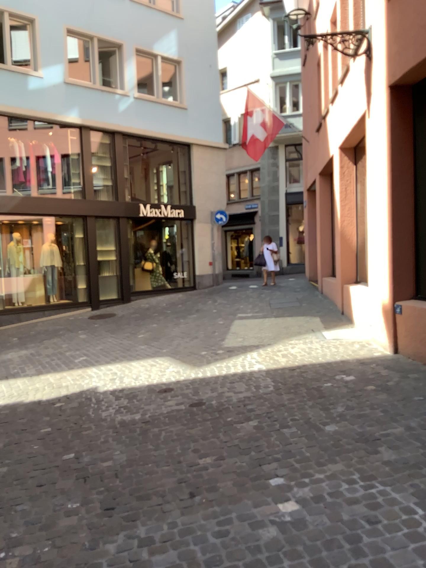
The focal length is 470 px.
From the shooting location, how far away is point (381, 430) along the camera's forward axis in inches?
139

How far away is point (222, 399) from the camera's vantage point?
469 centimetres

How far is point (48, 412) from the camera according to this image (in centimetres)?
493

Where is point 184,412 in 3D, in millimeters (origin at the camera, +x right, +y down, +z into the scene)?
(-280, 1227, 4438)

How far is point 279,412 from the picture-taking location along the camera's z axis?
415 cm

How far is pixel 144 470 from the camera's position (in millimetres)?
3320

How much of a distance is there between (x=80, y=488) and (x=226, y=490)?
1.01m

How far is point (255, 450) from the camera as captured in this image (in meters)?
3.44

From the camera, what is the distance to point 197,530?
2.50 meters

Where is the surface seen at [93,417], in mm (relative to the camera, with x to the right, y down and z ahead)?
(-1183, 1321, 4621)

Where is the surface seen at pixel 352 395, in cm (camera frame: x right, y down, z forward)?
(129, 105, 439)

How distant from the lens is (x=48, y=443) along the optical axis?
4.07m

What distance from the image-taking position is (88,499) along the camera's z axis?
2.99m

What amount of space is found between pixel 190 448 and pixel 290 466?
842 millimetres

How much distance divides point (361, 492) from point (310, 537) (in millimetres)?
513
